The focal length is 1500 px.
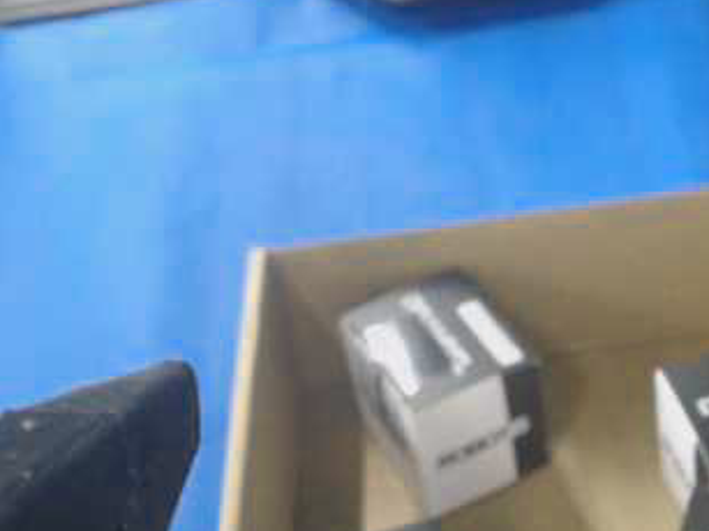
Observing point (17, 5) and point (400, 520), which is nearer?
point (400, 520)

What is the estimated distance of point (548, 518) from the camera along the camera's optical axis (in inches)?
20.00

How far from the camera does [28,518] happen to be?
10.8 cm

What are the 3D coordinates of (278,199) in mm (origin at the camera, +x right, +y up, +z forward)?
(-34, 29, 679)

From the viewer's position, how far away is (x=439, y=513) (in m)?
0.517

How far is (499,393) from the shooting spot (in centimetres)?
49.8

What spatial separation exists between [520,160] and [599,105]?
2.03 inches

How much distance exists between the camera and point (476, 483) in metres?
0.515

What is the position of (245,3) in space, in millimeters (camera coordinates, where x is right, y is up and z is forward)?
(-58, 141, 823)

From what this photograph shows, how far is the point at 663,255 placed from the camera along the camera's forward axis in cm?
54.3

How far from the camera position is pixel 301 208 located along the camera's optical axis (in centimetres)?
67.0

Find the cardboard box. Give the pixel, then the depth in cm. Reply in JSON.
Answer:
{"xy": [555, 268], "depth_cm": 54.8}

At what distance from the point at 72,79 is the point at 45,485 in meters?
0.702

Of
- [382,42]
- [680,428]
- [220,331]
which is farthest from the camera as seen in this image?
[382,42]

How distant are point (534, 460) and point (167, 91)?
33.1 centimetres

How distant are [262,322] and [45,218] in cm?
21.3

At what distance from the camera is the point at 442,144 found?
0.691 metres
